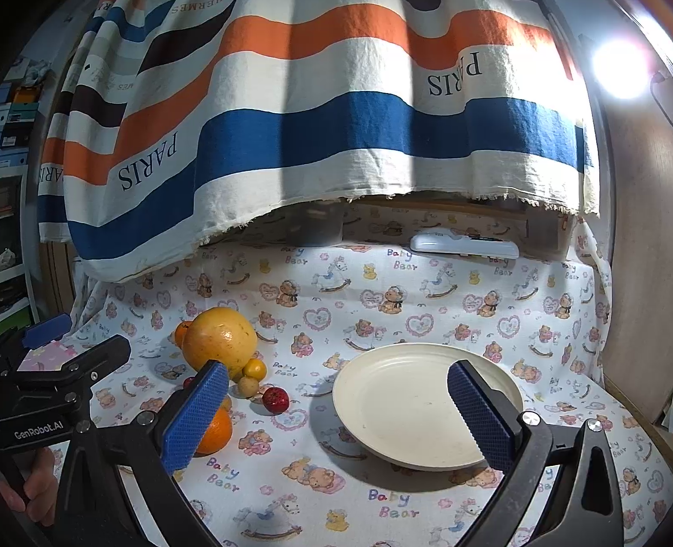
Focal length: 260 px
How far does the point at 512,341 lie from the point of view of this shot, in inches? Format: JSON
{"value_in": 11.8}
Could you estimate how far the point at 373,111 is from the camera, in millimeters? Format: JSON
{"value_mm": 229}
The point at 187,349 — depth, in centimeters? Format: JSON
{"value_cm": 23.9}
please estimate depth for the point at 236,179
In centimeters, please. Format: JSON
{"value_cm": 21.7}
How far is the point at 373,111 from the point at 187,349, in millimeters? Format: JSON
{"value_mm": 313}
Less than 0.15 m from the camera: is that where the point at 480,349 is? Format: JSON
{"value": false}
